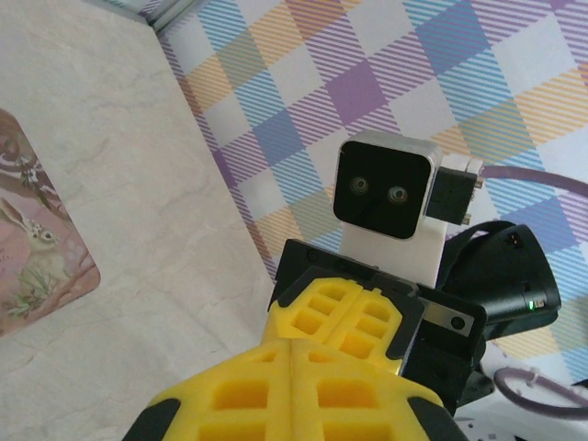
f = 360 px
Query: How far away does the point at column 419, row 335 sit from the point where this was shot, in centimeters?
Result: Depth: 17.1 cm.
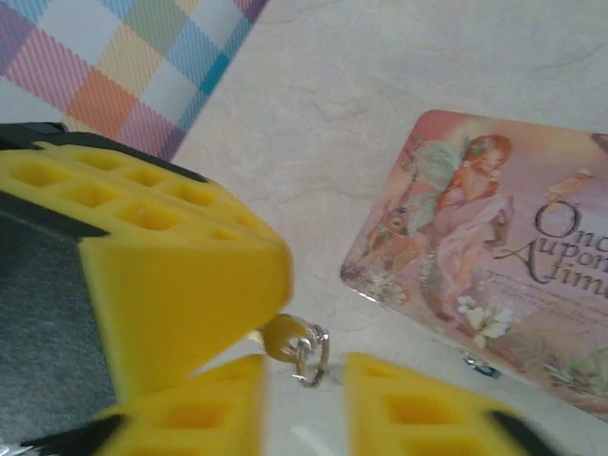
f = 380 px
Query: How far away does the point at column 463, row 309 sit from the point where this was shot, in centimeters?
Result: Depth: 27.8 cm.
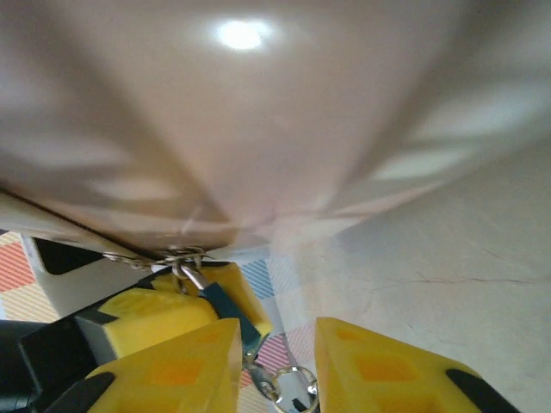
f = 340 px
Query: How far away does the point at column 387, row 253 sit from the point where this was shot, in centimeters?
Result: Depth: 18.3 cm.
